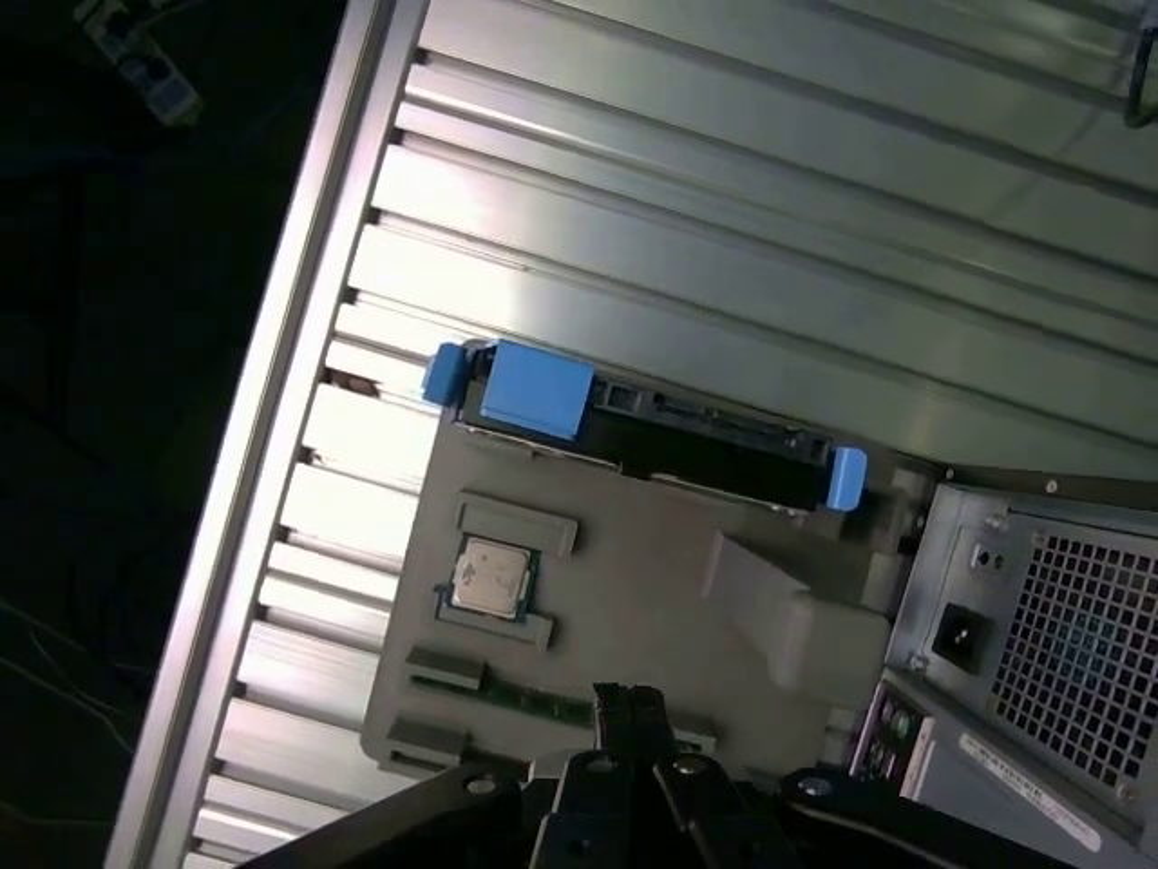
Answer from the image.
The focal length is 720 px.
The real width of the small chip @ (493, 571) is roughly 3.3 centimetres.
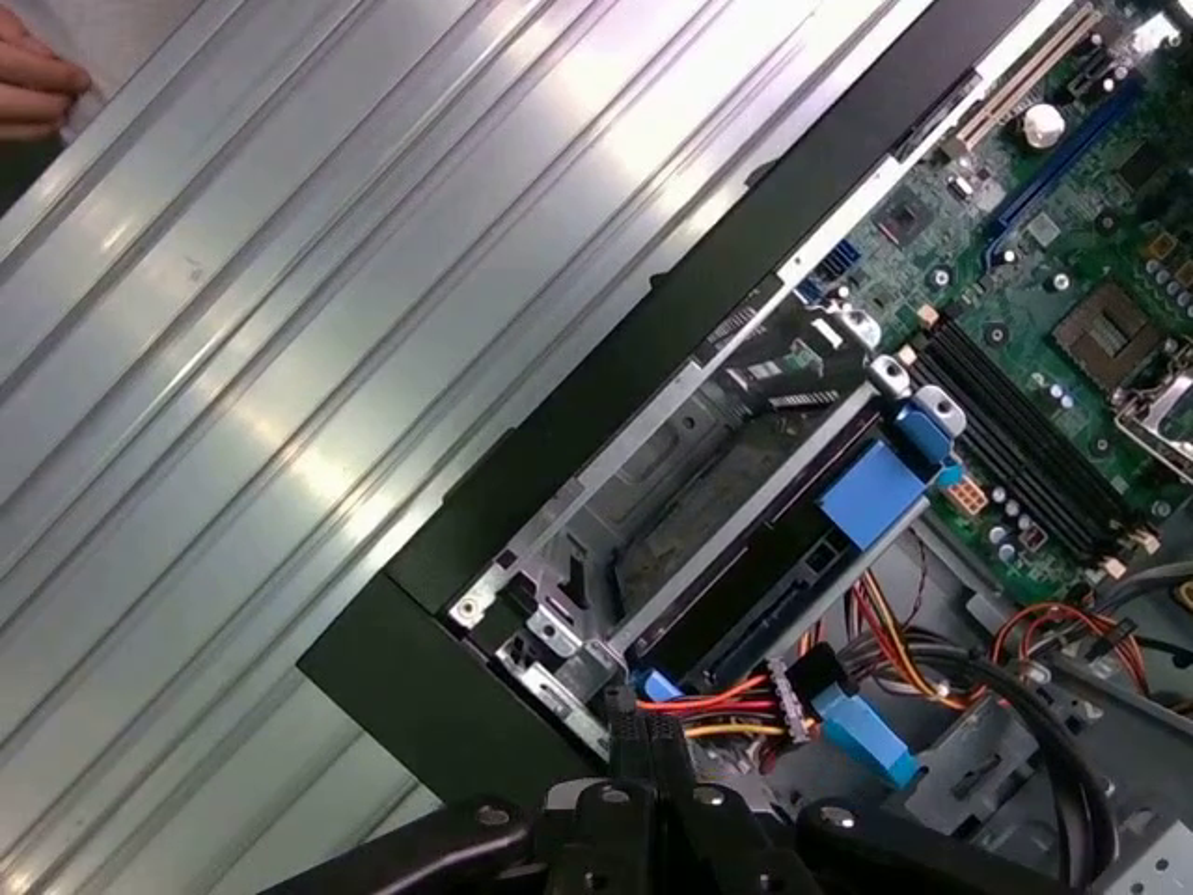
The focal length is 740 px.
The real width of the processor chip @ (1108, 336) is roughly 4.3 centimetres.
